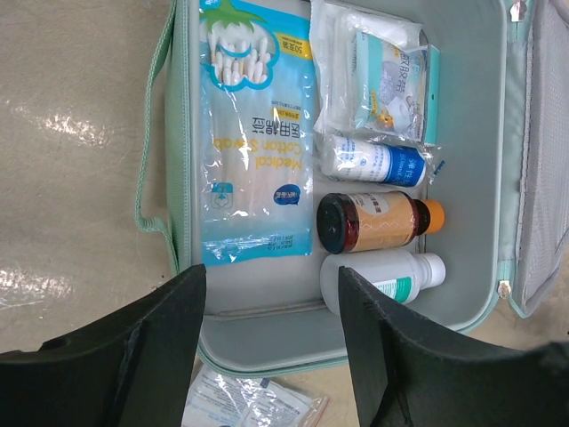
For this image, determine the depth of the orange cap located at (436, 209). Answer in a sentence. Answer: The range from the camera to the orange cap located at (436, 209) is 0.279 m.
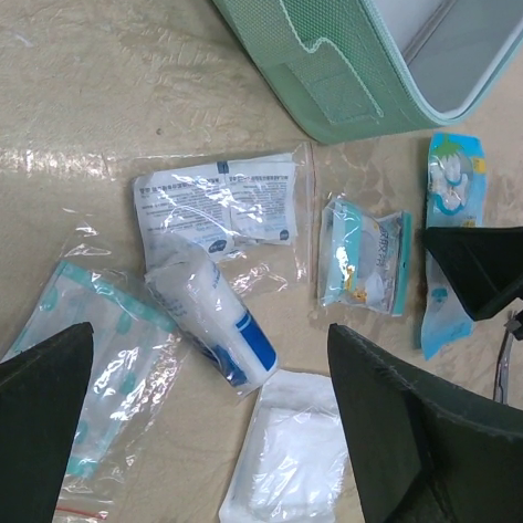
For this image, determine the depth of the gauze roll located at (187, 284). Answer in a sentence. Answer: The range from the camera to the gauze roll located at (187, 284) is 0.194 m.
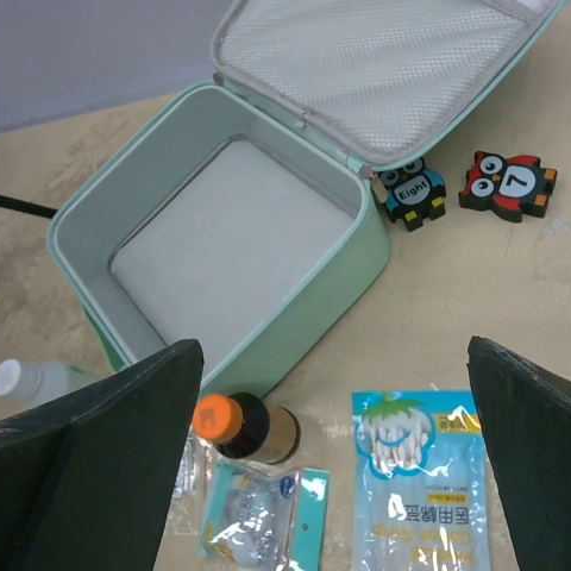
For this image, determine the depth of the white bottle located at (35, 383). Answer in a sentence. Answer: The range from the camera to the white bottle located at (35, 383) is 0.362 m.
